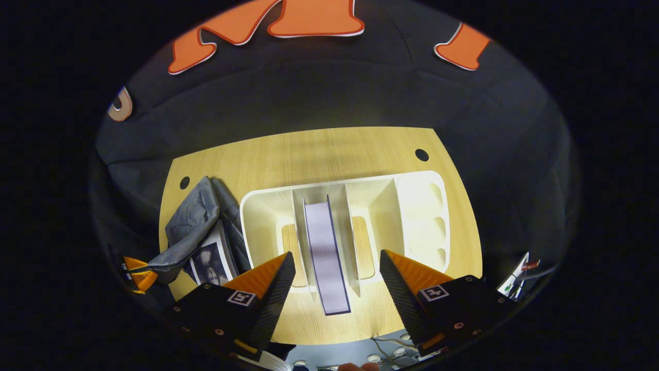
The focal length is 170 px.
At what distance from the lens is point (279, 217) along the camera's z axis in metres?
0.368

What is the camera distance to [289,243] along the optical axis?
0.364 m

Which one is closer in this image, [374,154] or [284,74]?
[284,74]

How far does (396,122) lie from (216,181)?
606 mm

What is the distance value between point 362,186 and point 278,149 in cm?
33.7

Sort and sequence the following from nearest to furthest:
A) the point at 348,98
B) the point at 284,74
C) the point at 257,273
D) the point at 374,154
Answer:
the point at 257,273, the point at 284,74, the point at 348,98, the point at 374,154

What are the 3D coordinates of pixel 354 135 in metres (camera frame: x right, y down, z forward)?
(0.078, -0.198, 0.502)

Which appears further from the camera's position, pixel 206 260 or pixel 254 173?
pixel 254 173

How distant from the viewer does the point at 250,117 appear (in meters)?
0.372

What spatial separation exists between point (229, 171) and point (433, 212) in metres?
0.555

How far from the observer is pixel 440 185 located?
245 mm

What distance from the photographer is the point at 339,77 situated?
10.54 inches

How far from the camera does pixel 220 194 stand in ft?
1.301

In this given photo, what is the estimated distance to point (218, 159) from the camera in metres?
0.470

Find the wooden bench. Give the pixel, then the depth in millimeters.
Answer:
[319, 149], 480 millimeters

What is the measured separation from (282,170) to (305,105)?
213 mm

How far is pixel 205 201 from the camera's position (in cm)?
34.8

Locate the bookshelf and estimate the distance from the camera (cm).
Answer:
[417, 206], 24.5 cm

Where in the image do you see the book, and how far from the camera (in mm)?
(325, 255), 165 mm

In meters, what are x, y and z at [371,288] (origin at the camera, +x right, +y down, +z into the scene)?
(0.095, 0.261, 0.310)
